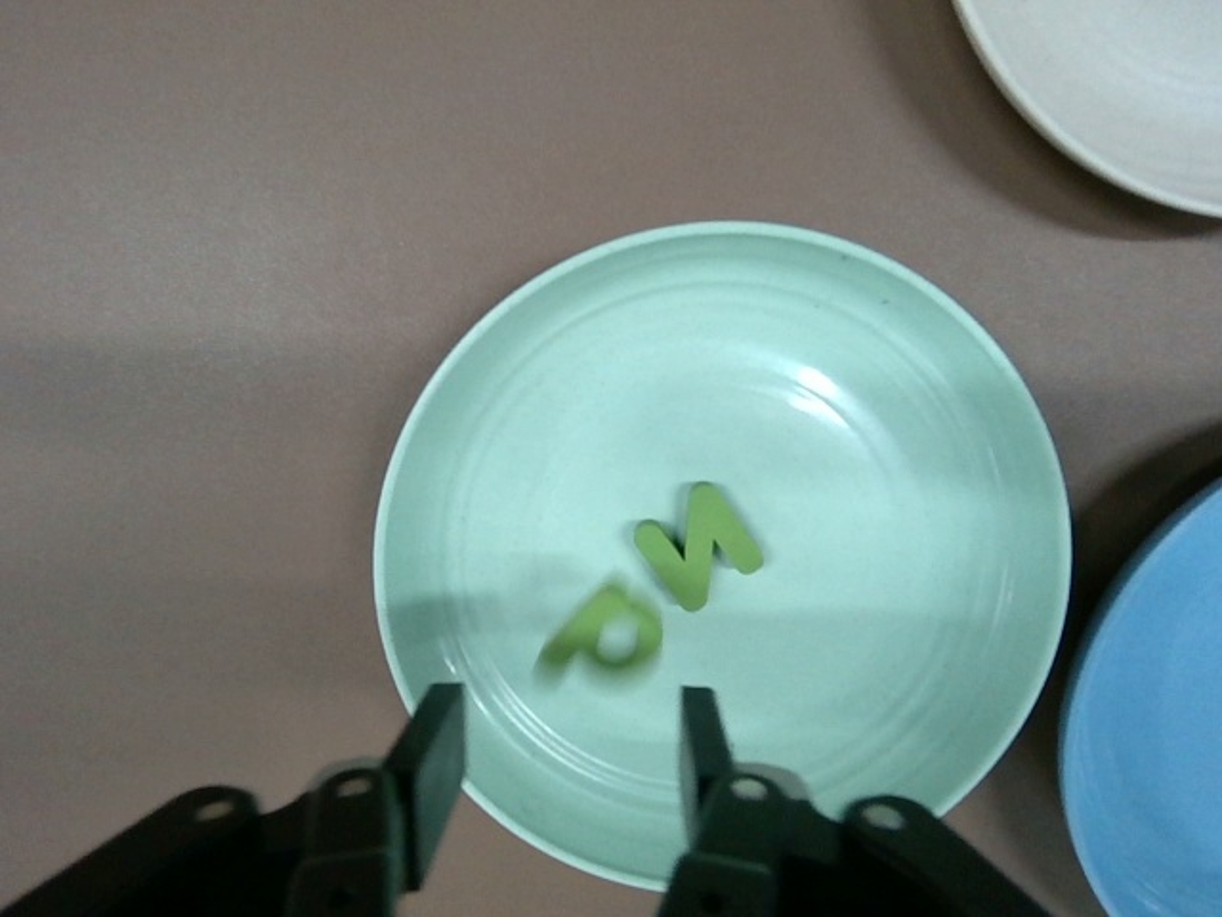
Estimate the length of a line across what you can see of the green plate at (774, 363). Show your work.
True size: about 19.4 cm
Edges: (382, 631), (1052, 452)
Size in pixels = sqrt((1052 - 382)^2 + (631 - 452)^2) = 693 px
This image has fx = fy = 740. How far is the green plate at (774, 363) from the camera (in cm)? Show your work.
Distance = focal length * true size / size in pixels = 740 * 19.4 / 693 = 20.7 cm
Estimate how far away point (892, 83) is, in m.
0.214
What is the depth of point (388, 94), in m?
0.215
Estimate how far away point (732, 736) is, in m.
0.239
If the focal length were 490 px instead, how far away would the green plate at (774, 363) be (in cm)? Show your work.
Distance = focal length * true size / size in pixels = 490 * 19.4 / 693 = 13.7 cm
